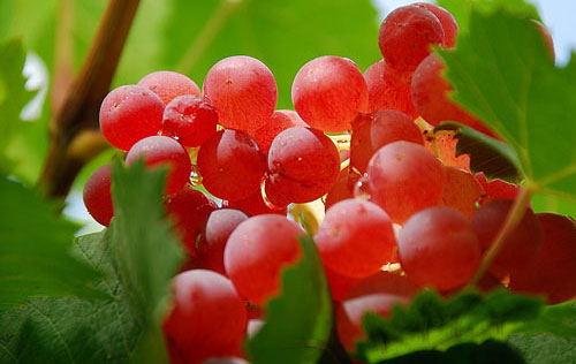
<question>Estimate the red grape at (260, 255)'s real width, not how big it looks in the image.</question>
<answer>1.9 cm.</answer>
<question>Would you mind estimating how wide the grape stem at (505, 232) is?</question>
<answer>0.2 cm.</answer>
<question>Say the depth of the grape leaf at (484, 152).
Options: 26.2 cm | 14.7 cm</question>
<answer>26.2 cm</answer>
